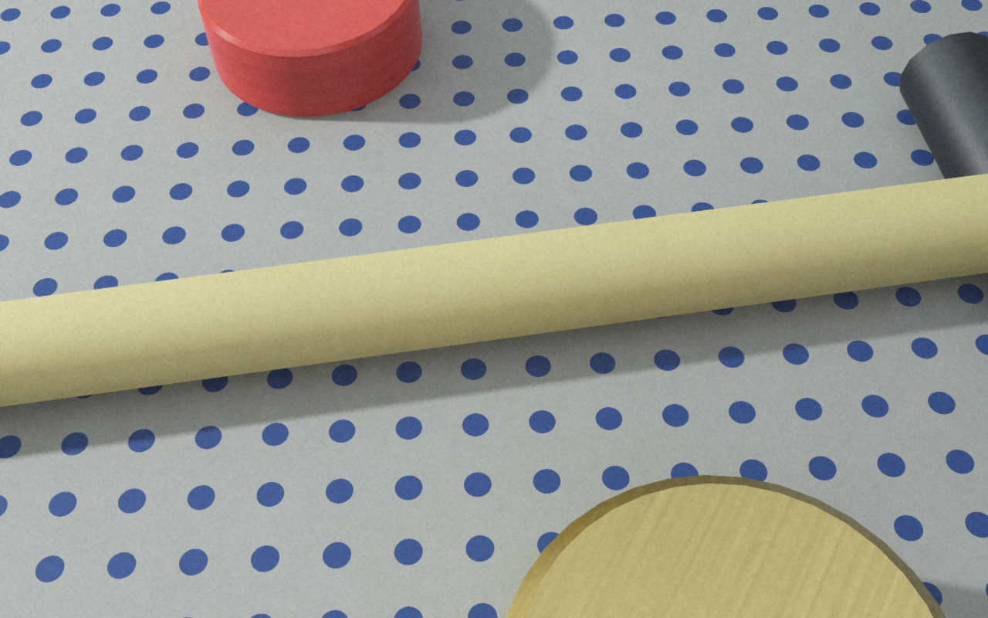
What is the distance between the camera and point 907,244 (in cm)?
28.0

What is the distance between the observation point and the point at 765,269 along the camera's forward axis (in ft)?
0.913

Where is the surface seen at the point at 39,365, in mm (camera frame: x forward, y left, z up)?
(267, 103, -13)

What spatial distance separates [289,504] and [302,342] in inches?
1.46

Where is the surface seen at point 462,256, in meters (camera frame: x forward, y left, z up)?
(0.276, 0.007, 0.012)

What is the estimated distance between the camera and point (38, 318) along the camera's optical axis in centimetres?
26.8

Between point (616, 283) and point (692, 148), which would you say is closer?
point (616, 283)

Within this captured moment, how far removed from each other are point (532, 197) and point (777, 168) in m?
0.068

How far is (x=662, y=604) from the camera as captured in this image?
0.702 ft

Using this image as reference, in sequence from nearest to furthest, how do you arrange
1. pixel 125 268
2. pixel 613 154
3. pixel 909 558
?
1. pixel 909 558
2. pixel 125 268
3. pixel 613 154

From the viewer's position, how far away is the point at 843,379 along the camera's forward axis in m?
0.283

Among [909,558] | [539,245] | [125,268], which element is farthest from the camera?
[125,268]

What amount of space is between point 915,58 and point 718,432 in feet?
0.408

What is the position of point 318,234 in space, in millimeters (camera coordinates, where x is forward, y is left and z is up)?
(314, 47, 20)

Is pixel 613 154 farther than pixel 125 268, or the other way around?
pixel 613 154

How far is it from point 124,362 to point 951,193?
20.0 cm

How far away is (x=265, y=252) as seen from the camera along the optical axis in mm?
311

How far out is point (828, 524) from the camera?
0.731 feet

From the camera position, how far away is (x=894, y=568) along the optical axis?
0.712ft

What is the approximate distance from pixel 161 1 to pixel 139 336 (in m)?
0.151

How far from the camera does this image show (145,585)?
0.840ft

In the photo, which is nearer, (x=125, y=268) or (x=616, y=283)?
(x=616, y=283)

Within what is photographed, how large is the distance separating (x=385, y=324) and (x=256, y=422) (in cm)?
4.0
